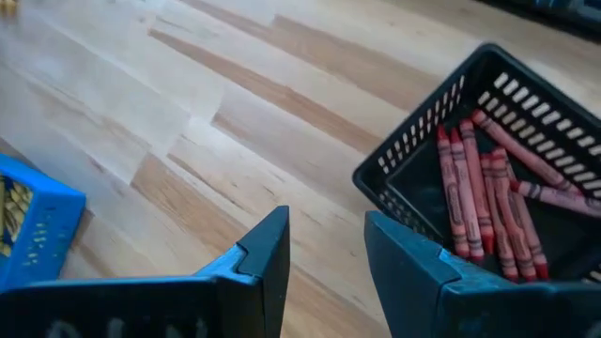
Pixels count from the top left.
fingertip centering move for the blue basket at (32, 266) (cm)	left by 24.7; down by 11.4
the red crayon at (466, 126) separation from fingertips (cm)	15.2
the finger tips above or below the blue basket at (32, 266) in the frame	above
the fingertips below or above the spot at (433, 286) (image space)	above
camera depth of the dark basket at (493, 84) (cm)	18.8
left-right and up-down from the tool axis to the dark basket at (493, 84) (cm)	right by 10.6; up by 3.9
